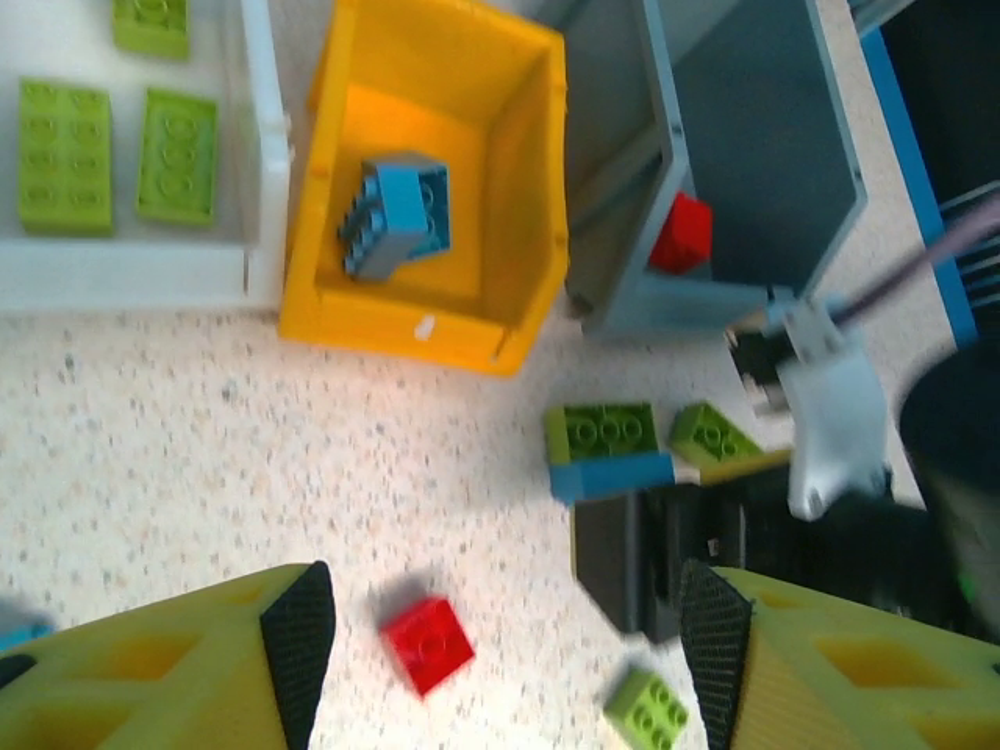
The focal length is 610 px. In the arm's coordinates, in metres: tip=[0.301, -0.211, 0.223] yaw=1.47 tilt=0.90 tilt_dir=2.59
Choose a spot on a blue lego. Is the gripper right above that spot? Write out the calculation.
Blue lego: at (582, 480)
Going straight down, the gripper lands at: (285, 575)
Gap right in the picture: about 0.139 m
Gap up in the picture: about 0.047 m
Picture right, in the arm's axes = (cos(yaw), sin(yaw)) = (cos(1.47), sin(1.47)) = (0.101, 0.995)
Picture up, in the arm's axes = (-sin(yaw), cos(yaw)) = (-0.995, 0.101)
Move = gap right * picture right + gap up * picture up = 0.139 * (0.101, 0.995) + 0.047 * (-0.995, 0.101) = (-0.033, 0.143) m
Goal = tip + move = (0.301, -0.211) + (-0.033, 0.143) = (0.268, -0.068) m
Distance to move = sqrt((-0.033)^2 + 0.143^2) = 0.147 m
Lined up (within 0.02 m)? 0.147 >= 0.02, so no
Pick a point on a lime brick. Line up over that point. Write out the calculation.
Lime brick: at (150, 27)
Going straight down, the gripper lands at: (285, 575)
Gap right in the picture: about -0.091 m
Gap up in the picture: about 0.240 m
Picture right, in the arm's axes = (cos(yaw), sin(yaw)) = (cos(1.47), sin(1.47)) = (0.101, 0.995)
Picture up, in the arm's axes = (-sin(yaw), cos(yaw)) = (-0.995, 0.101)
Move = gap right * picture right + gap up * picture up = -0.091 * (0.101, 0.995) + 0.240 * (-0.995, 0.101) = (-0.248, -0.066) m
Goal = tip + move = (0.301, -0.211) + (-0.248, -0.066) = (0.053, -0.277) m
Distance to move = sqrt((-0.248)^2 + (-0.066)^2) = 0.257 m
Lined up already (within 0.02 m)? 0.257 >= 0.02, so no
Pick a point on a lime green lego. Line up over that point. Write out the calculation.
Lime green lego: at (182, 124)
Going straight down, the gripper lands at: (285, 575)
Gap right in the picture: about -0.072 m
Gap up in the picture: about 0.201 m
Picture right, in the arm's axes = (cos(yaw), sin(yaw)) = (cos(1.47), sin(1.47)) = (0.101, 0.995)
Picture up, in the arm's axes = (-sin(yaw), cos(yaw)) = (-0.995, 0.101)
Move = gap right * picture right + gap up * picture up = -0.072 * (0.101, 0.995) + 0.201 * (-0.995, 0.101) = (-0.207, -0.051) m
Goal = tip + move = (0.301, -0.211) + (-0.207, -0.051) = (0.094, -0.262) m
Distance to move = sqrt((-0.207)^2 + (-0.051)^2) = 0.213 m
Lined up already (within 0.02 m)? 0.213 >= 0.02, so no
